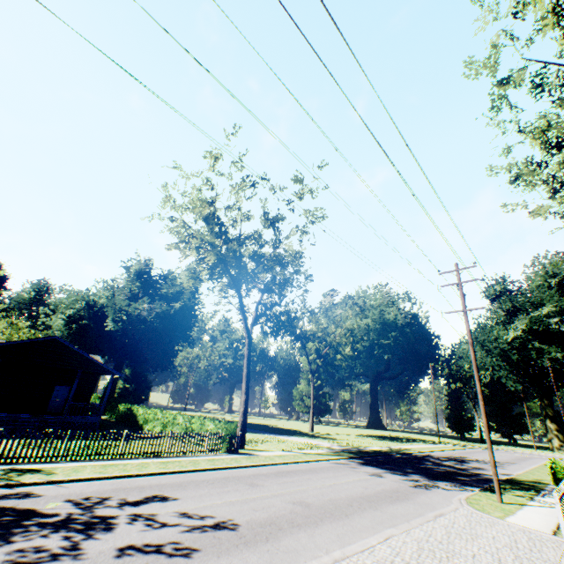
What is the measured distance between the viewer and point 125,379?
48906mm

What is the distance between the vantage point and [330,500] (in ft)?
35.7

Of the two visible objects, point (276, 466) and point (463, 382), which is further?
point (463, 382)

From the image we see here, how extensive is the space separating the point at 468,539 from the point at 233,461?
11.6 m

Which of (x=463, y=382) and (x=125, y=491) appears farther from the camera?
(x=463, y=382)

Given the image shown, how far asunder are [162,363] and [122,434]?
26615mm

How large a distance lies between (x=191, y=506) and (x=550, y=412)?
236 feet

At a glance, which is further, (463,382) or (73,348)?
(463,382)

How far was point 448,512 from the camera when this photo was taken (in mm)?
10703

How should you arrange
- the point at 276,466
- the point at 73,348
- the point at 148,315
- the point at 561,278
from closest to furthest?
the point at 276,466 → the point at 73,348 → the point at 148,315 → the point at 561,278

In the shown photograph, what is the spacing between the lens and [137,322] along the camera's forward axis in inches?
1417

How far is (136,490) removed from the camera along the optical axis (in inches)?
393

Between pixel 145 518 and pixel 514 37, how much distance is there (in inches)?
1145

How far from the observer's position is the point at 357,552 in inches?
271

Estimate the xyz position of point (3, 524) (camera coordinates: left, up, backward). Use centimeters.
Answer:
(665, -578, -672)

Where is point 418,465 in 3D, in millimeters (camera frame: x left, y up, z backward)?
(-10177, -13734, -21078)

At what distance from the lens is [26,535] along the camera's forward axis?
6340 mm

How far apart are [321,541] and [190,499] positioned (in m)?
4.74

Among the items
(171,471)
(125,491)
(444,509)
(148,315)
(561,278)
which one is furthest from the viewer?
(561,278)

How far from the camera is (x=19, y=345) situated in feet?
68.4

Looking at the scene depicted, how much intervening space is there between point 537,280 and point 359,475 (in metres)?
56.9

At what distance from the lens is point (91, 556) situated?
5758 mm

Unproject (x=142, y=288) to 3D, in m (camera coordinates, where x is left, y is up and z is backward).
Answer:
(20.88, -0.99, -42.16)
